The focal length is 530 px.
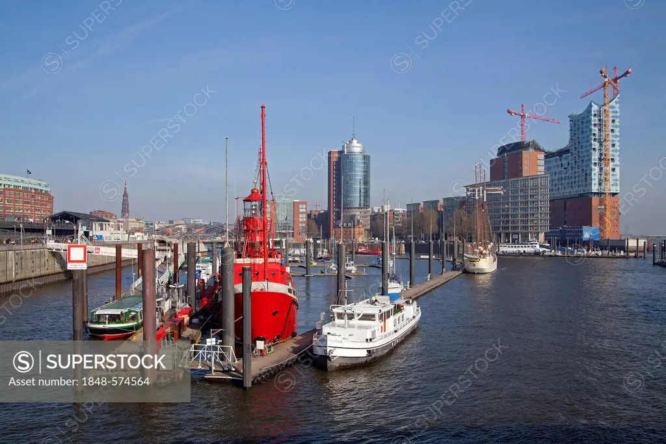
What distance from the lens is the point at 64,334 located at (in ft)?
129

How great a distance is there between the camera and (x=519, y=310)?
55094mm

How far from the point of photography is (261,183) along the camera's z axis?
36.4m

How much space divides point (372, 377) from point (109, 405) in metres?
14.0

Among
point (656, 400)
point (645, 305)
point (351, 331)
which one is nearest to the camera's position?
point (656, 400)

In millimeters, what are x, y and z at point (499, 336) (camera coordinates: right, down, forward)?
(13187, 9023, 41750)

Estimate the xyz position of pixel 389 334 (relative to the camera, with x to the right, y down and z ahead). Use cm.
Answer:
(384, 760, 3559)

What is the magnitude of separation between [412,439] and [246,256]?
19.8 metres

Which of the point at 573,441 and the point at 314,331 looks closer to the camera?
the point at 573,441

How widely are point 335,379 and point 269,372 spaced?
159 inches

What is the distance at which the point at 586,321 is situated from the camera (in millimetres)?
48375

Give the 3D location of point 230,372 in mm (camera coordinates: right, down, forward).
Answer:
(-5252, 7719, 27078)

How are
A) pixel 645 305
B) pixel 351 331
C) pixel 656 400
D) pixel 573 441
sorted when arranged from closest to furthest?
pixel 573 441 → pixel 656 400 → pixel 351 331 → pixel 645 305

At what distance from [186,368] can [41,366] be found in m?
10.3

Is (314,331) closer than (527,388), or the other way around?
(527,388)

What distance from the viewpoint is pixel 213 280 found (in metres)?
58.2

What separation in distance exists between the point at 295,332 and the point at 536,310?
29.4m

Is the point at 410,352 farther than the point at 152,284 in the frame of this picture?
Yes

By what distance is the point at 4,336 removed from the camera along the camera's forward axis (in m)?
38.4

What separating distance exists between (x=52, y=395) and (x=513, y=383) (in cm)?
2414

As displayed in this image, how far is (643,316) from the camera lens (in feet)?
168

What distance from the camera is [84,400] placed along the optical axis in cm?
2489

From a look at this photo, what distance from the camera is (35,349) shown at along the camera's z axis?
114ft
